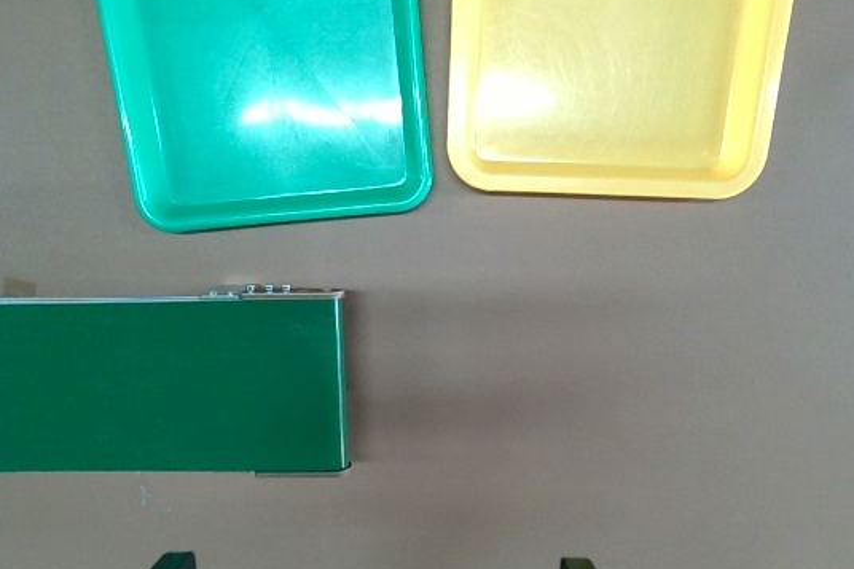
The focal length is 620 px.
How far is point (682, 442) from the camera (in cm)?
59.7
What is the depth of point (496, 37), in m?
0.51
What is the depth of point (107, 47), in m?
0.49
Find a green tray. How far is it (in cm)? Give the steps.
Location: (270, 82)
Opposite edges: (116, 99), (422, 74)
Size in pixels = sqrt((422 - 116)**2 + (99 - 74)**2) = 307 px
Physical size ~ 25.2 cm
Distance = focal length * physical size / size in pixels = 620 * 25.2 / 307 = 50.9 cm
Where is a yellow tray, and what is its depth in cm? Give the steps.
Location: (606, 78)
Opposite edges: (451, 73), (778, 82)
Size in pixels = sqrt((778 - 451)**2 + (82 - 73)**2) = 327 px
Physical size ~ 26.2 cm
Distance = focal length * physical size / size in pixels = 620 * 26.2 / 327 = 49.7 cm
